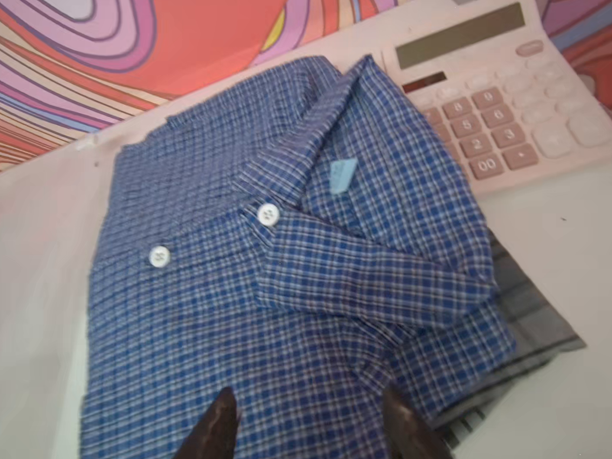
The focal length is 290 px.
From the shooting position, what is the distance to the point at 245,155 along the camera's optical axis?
22.9 cm

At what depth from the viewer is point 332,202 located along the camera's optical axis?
0.571 ft

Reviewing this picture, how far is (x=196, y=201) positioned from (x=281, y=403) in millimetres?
142

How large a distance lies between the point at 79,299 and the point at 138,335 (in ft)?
0.43

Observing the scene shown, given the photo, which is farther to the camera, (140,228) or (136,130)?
(136,130)

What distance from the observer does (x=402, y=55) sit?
10.03 inches

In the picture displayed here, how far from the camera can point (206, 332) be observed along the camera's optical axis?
0.550 ft

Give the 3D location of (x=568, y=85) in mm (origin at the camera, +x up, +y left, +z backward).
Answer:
(94, -186, -205)

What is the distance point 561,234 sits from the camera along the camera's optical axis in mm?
179

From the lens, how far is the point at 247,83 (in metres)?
0.28

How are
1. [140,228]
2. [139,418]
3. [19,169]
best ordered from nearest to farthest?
[139,418], [140,228], [19,169]

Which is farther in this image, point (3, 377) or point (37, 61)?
point (37, 61)

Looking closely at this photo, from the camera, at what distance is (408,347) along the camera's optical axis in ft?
0.48

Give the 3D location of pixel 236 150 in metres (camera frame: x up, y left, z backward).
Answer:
(0.059, 0.056, -0.239)

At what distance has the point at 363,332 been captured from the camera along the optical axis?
0.492 ft

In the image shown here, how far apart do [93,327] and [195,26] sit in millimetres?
348

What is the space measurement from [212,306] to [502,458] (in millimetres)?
167

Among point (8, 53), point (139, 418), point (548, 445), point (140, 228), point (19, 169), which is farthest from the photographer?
point (19, 169)

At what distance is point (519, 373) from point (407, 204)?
95 millimetres

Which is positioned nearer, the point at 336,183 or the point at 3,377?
the point at 336,183

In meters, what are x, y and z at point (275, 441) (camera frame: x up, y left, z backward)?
(-0.094, 0.014, -0.135)

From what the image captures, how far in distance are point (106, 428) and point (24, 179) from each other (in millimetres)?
399

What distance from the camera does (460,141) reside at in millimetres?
214
